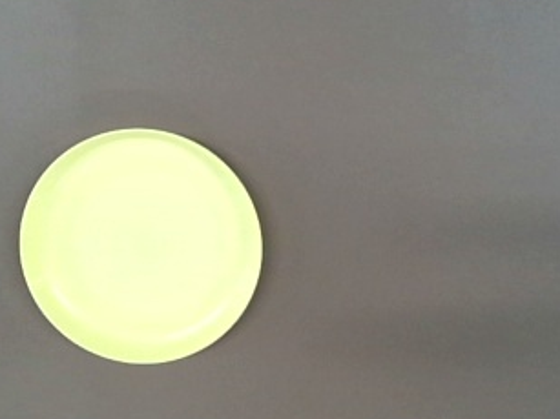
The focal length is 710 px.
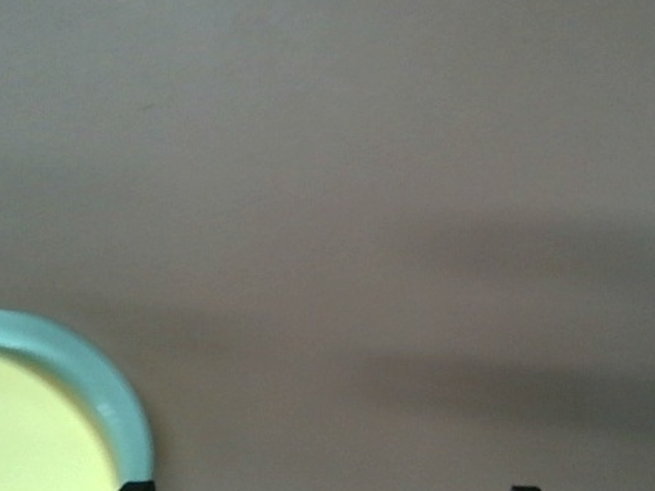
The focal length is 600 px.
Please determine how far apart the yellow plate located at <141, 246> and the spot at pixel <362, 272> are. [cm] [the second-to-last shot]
The yellow plate located at <141, 246> and the spot at pixel <362, 272> are 17.6 centimetres apart.
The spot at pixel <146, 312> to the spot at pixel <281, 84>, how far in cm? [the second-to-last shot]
The spot at pixel <281, 84> lies at a distance from the spot at pixel <146, 312> of about 20.8 centimetres.
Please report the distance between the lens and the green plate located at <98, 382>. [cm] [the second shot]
From the look of it, the green plate located at <98, 382> is 37.5 centimetres from the camera.
